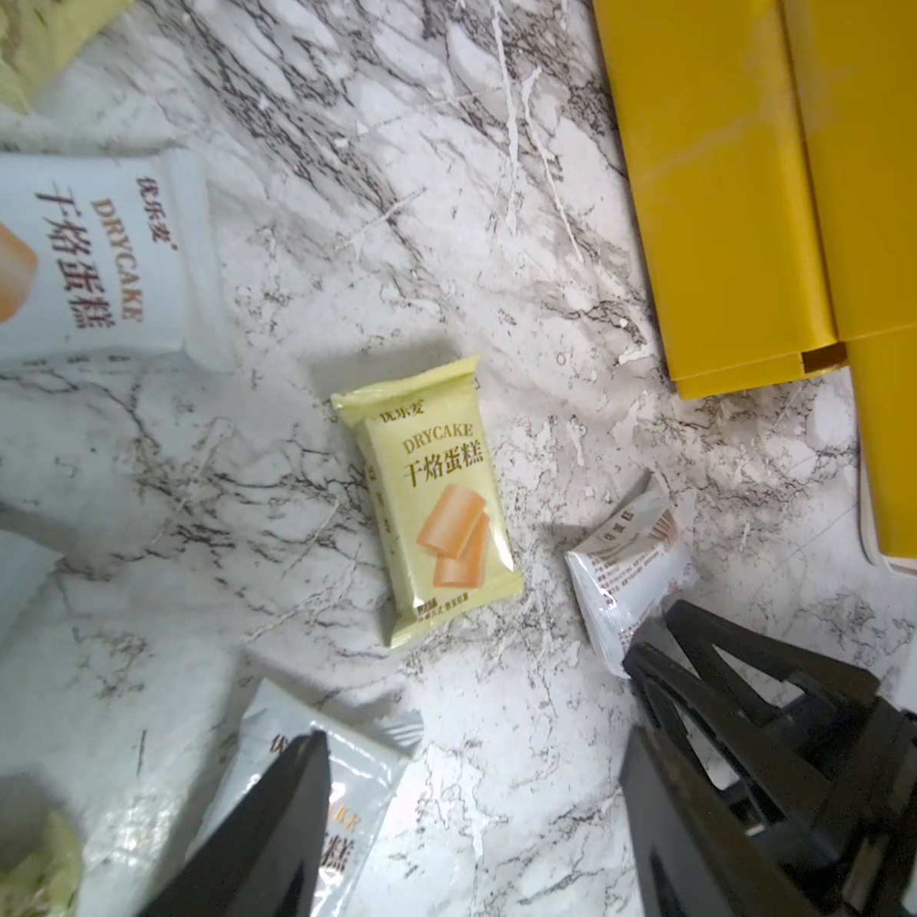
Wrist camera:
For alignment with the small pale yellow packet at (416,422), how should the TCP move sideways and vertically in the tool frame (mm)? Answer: 17 millimeters to the left, 28 millimeters up
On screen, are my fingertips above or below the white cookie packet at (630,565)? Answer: below
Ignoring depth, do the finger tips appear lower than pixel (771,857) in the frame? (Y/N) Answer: N
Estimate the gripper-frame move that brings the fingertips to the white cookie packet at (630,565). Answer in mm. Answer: 64 millimeters to the right, 39 millimeters down, 106 millimeters forward
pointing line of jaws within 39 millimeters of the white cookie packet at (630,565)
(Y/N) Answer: N
